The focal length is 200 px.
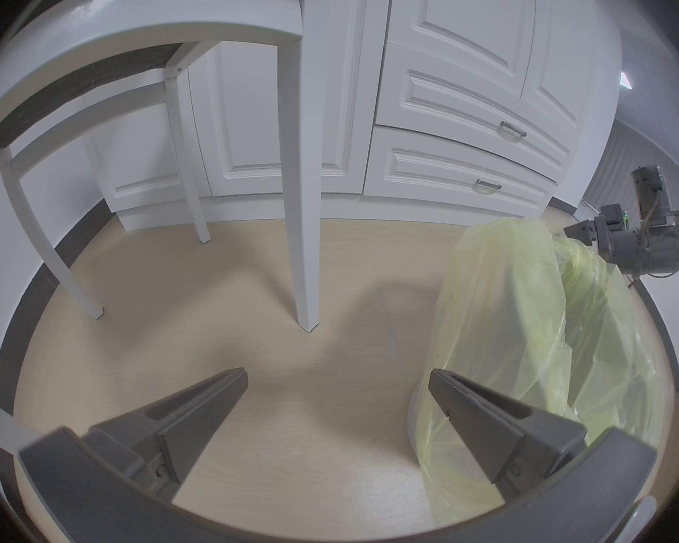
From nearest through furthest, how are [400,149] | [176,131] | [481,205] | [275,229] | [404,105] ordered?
[176,131]
[404,105]
[400,149]
[275,229]
[481,205]

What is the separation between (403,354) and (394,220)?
41.4cm

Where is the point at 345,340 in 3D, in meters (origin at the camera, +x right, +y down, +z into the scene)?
(0.010, 0.113, 0.317)

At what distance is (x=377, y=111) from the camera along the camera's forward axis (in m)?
0.36

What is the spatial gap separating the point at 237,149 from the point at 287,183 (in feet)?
1.20

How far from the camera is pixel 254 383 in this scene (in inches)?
9.97

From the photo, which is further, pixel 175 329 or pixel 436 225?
pixel 436 225

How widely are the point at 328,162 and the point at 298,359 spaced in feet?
1.40

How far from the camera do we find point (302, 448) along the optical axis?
0.20 metres

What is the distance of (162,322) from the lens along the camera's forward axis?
29.4 cm

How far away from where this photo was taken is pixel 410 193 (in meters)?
0.52

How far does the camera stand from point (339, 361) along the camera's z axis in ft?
0.96

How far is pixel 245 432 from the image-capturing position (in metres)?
0.20

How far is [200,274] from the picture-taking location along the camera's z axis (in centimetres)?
38.6

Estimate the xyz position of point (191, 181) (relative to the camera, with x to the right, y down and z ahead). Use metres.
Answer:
(-0.320, -0.196, 0.351)

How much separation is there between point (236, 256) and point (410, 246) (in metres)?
0.43

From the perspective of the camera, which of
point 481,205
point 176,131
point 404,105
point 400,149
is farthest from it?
point 481,205

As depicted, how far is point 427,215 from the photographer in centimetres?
59.2

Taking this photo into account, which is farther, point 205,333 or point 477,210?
point 477,210

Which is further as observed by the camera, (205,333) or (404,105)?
(404,105)

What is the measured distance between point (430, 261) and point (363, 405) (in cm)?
37.0

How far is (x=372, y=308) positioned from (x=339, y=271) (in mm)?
111

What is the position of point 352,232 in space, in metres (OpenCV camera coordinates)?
(0.035, -0.105, 0.534)
